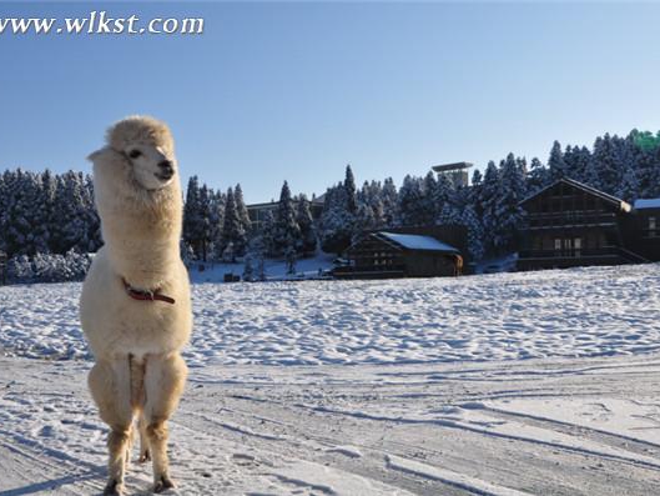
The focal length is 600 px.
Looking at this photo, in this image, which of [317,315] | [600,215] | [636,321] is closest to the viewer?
[636,321]

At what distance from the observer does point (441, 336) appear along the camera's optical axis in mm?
11776

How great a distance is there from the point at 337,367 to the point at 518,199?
212 feet

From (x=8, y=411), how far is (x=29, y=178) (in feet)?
260

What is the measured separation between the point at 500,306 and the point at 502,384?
8884mm

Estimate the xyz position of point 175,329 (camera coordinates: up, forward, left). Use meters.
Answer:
(-0.58, 4.29, 1.11)

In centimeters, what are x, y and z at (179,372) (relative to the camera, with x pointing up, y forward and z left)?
(-90, 433, 109)

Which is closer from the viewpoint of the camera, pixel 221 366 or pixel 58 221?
pixel 221 366

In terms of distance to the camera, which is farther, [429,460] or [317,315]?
[317,315]

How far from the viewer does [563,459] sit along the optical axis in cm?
470

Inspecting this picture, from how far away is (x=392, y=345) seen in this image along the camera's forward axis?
36.4 ft

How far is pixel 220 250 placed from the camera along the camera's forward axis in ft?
252

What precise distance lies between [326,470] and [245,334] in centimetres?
852

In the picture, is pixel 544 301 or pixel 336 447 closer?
pixel 336 447

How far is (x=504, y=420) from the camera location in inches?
229

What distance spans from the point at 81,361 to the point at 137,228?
738cm

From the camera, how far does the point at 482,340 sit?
11.2 metres

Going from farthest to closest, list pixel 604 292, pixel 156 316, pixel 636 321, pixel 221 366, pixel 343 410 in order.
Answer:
1. pixel 604 292
2. pixel 636 321
3. pixel 221 366
4. pixel 343 410
5. pixel 156 316

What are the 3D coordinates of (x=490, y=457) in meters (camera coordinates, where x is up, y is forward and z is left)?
(-1.68, 4.77, -1.29)

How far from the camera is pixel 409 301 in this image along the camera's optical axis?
18265mm

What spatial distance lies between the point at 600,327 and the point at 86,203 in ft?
233

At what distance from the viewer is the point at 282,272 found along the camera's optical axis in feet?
223

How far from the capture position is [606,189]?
71.7 meters
